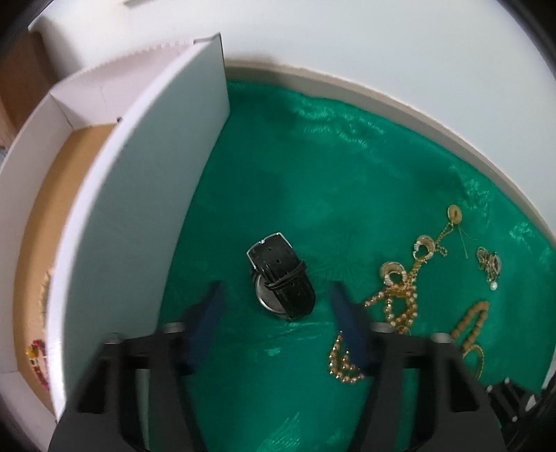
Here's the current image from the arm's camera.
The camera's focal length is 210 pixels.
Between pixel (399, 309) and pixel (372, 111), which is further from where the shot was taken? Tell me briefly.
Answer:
In this photo, of pixel (372, 111) and pixel (399, 309), the more distant one is pixel (372, 111).
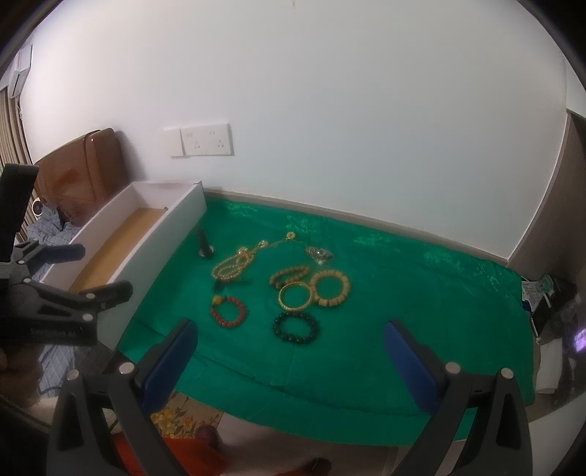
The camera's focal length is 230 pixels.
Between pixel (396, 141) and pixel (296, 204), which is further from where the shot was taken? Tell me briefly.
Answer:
In this photo, of pixel (296, 204) and pixel (396, 141), the more distant one is pixel (296, 204).
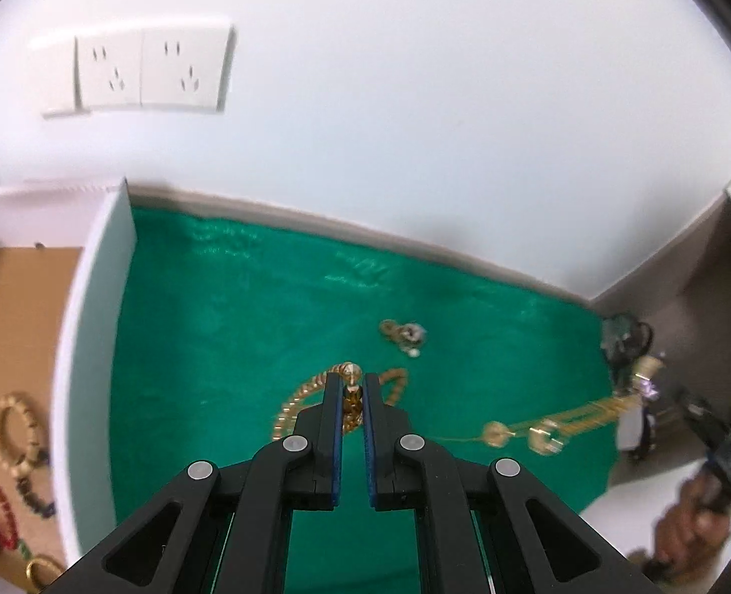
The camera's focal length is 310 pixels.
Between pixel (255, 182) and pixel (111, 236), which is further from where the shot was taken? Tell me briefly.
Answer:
In this photo, of pixel (111, 236) and pixel (255, 182), the more distant one is pixel (255, 182).
